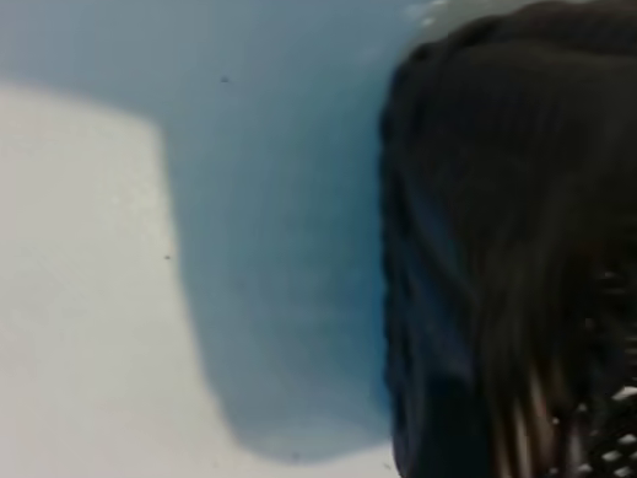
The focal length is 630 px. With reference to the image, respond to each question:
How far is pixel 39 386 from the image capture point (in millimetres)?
155

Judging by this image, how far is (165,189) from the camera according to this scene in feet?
0.470

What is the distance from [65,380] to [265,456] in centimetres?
7.1

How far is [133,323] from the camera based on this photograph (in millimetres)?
157

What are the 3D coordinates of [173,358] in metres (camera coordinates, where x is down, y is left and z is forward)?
(0.031, 0.037, 0.168)

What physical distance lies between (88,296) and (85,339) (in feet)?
0.039

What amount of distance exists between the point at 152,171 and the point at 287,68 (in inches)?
1.48

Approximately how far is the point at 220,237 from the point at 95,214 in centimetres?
3.0

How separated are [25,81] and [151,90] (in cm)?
2.3

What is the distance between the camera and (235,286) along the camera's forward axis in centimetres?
16.5

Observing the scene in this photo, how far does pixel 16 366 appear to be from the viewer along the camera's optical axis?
0.150 m

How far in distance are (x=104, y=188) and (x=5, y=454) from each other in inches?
2.87

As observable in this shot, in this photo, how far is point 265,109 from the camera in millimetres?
144

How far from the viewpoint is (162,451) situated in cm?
18.2

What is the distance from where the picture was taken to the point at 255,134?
5.74 inches

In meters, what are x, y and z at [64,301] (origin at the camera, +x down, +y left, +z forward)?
(0.014, 0.057, 0.147)

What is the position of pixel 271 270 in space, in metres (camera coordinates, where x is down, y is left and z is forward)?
(0.008, 0.012, 0.167)

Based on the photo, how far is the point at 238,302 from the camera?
16.8 centimetres
